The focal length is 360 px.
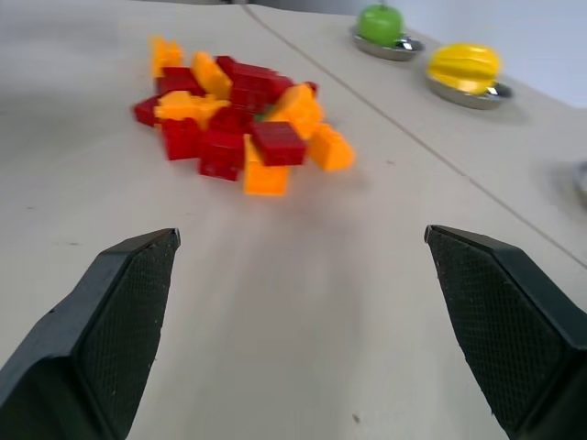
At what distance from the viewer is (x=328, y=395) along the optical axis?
17.1 centimetres

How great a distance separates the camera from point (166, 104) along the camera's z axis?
0.974ft

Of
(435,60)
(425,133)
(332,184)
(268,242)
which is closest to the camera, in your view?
(268,242)

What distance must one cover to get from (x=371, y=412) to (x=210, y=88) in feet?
0.978

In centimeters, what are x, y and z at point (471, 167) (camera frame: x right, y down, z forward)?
(19.0, -5.4, 37.1)

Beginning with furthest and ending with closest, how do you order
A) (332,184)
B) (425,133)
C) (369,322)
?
(425,133), (332,184), (369,322)

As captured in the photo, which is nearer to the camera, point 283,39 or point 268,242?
point 268,242

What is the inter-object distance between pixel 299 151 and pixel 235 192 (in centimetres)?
6.0

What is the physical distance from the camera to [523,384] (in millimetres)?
65

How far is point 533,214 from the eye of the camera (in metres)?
0.320

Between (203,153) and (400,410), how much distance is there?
0.210 metres

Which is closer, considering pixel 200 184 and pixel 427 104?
pixel 200 184

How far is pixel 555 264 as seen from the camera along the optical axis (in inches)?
10.68

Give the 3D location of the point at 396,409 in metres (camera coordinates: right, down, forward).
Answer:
(0.051, 0.090, 0.169)

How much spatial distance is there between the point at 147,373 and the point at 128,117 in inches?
11.90

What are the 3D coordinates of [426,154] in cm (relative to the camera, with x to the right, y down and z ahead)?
(14.3, -6.7, 37.6)

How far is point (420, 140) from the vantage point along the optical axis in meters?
0.398

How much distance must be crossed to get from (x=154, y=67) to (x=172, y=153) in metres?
0.154

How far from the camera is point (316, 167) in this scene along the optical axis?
323 mm

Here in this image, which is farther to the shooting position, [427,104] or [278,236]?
[427,104]

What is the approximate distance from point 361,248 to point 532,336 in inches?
7.49

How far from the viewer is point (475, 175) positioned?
359 millimetres

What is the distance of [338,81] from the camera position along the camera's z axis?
0.495 m
